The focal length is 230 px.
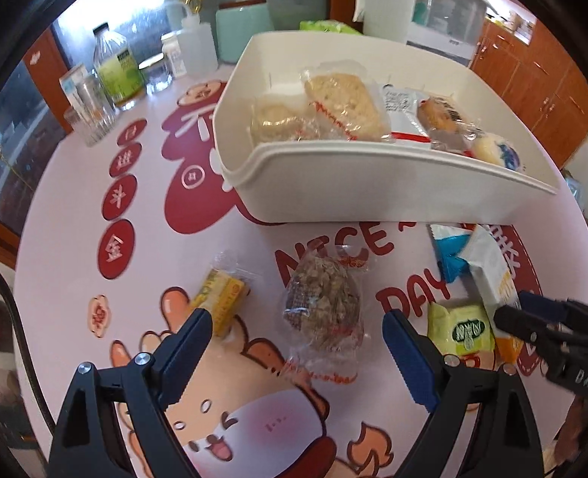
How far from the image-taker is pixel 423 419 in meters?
0.114

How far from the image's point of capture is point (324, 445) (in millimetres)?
111

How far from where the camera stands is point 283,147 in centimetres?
10.3

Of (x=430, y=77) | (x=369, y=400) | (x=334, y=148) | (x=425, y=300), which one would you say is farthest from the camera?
(x=430, y=77)

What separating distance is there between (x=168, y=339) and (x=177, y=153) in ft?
0.723

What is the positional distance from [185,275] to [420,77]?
39.3 centimetres

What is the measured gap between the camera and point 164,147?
0.771 ft

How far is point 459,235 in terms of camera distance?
16.1 centimetres

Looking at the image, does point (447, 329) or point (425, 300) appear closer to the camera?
point (447, 329)

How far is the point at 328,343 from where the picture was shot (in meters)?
0.128

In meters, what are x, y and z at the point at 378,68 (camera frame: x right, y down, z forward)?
(0.118, -0.242, 0.245)

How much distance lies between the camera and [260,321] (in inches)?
5.99

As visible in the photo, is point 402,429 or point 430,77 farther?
point 430,77

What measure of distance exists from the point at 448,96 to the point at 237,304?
414 millimetres

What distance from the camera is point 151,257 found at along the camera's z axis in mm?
174

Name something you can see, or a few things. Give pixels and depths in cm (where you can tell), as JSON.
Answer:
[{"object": "pink printed table", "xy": [70, 257]}, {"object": "glass", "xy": [93, 110]}, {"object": "white plastic box", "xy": [371, 181], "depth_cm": 12.8}, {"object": "clear-wrapped oat cake", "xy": [322, 306]}, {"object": "white sachet", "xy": [402, 110], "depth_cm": 18.0}, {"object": "small yellow wrapped candy", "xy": [222, 295], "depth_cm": 14.2}]

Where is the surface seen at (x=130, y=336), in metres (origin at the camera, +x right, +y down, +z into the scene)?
(-0.136, 0.078, 0.144)

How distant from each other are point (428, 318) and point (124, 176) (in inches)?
13.55
